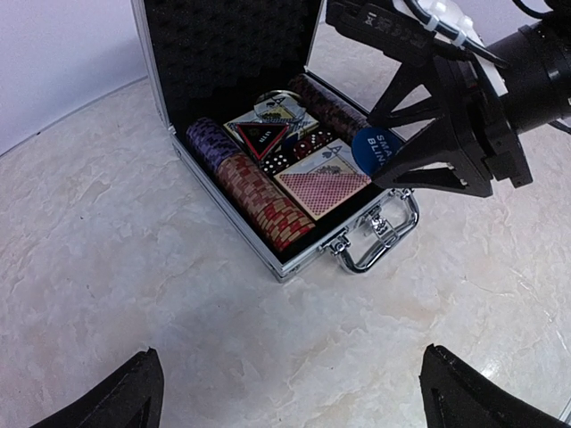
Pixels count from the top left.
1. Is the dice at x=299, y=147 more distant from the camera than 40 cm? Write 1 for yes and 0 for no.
0
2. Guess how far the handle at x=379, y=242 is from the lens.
29.3 cm
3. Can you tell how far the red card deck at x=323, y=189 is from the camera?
29.9 cm
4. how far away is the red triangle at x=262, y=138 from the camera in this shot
32.1 cm
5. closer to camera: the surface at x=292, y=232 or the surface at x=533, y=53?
the surface at x=533, y=53
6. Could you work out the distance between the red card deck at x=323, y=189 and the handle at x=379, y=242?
7.5 cm
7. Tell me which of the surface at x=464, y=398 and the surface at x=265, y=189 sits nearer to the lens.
the surface at x=464, y=398
